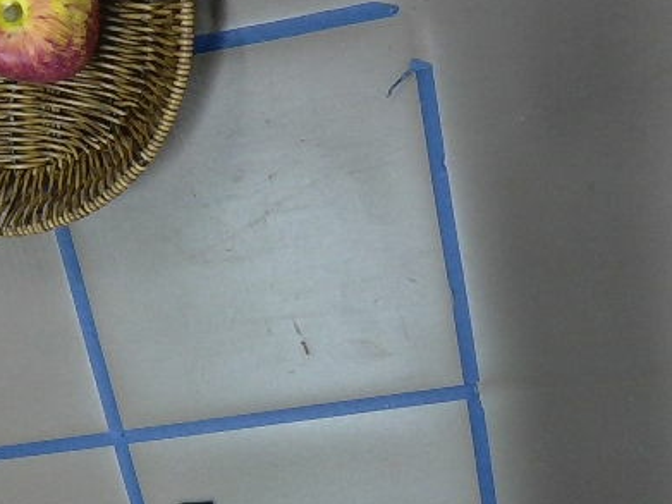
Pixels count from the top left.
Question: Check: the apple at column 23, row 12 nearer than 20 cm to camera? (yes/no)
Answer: No.

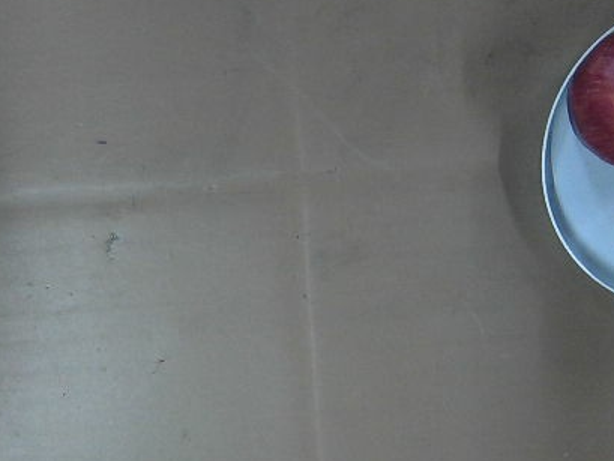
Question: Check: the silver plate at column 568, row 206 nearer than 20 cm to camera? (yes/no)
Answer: No.

